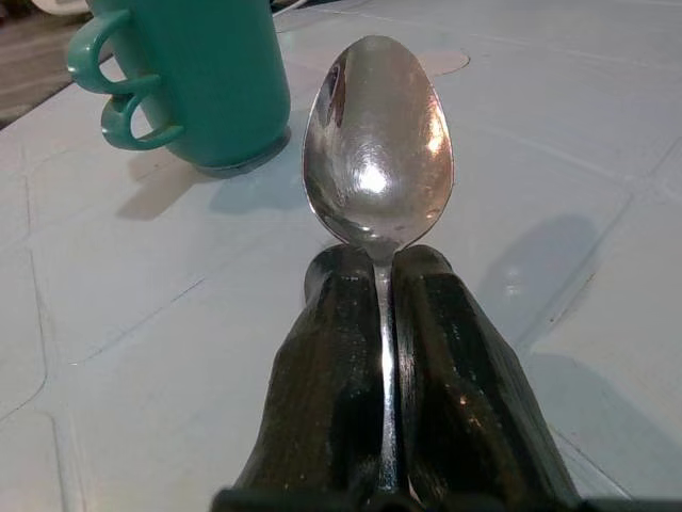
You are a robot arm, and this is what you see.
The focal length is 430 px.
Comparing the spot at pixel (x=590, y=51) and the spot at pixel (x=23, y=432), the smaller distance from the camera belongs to the spot at pixel (x=23, y=432).
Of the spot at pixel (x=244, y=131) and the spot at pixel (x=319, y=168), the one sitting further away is the spot at pixel (x=244, y=131).
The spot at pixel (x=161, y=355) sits 13.4 centimeters from the camera.
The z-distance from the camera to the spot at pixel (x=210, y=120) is 19.8 centimeters.
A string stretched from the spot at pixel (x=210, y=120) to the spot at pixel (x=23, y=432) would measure 13.8 centimeters.
